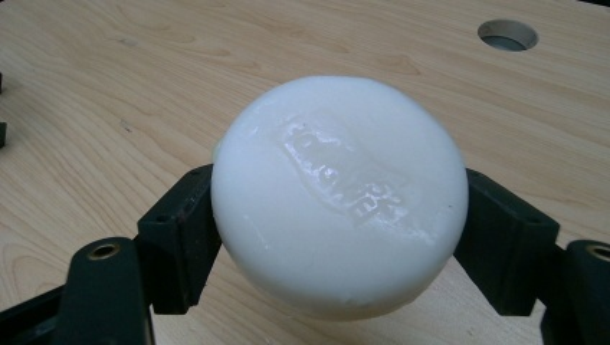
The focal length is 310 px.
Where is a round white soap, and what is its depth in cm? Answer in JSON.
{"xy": [340, 184], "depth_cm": 7.0}
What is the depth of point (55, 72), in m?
0.307
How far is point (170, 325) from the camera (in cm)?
16.6
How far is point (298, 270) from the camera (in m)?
0.065
